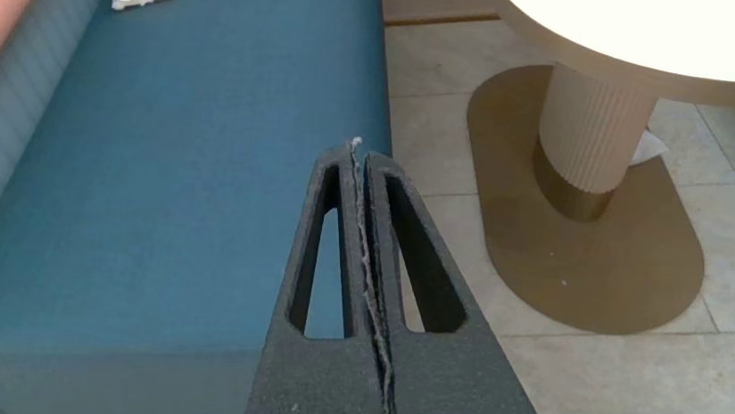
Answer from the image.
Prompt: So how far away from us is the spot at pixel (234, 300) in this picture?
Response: 23.9 in.

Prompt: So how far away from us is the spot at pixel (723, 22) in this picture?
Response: 14.7 in.

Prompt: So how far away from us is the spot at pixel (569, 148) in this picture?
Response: 43.6 in.

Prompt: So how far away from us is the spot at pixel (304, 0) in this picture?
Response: 37.7 in.

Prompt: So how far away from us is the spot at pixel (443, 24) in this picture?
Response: 65.8 in.

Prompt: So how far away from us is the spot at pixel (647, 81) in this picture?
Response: 13.9 in.

